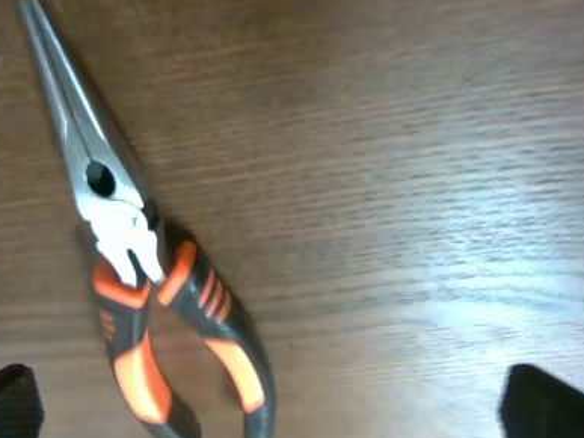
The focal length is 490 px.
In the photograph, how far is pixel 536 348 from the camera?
7.29 inches

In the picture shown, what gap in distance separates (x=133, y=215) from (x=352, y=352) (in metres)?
0.097

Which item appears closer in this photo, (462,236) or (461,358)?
(462,236)

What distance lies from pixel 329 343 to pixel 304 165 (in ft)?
0.239

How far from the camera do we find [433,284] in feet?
0.551

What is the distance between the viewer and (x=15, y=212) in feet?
0.488

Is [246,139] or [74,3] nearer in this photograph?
[74,3]

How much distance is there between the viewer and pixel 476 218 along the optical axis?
155mm

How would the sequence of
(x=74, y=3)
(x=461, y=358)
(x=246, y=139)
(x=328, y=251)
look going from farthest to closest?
(x=461, y=358)
(x=328, y=251)
(x=246, y=139)
(x=74, y=3)

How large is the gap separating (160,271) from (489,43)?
4.35 inches

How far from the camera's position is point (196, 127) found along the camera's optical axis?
0.136 metres

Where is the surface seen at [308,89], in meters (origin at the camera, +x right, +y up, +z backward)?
(0.004, 0.035, -0.131)

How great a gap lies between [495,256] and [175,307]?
104mm

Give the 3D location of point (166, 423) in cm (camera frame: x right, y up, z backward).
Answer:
(-4.7, -7.7, -18.2)

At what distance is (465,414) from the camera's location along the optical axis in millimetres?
204

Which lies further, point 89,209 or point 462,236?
point 462,236

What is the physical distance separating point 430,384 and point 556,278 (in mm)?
62

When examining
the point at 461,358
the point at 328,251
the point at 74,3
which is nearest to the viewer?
the point at 74,3

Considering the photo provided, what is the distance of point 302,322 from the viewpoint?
0.176 m

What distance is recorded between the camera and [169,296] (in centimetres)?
14.7

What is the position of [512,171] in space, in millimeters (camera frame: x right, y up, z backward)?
(64, 14, -147)

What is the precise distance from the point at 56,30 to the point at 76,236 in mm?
64

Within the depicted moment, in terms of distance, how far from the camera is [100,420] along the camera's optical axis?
20.3 cm
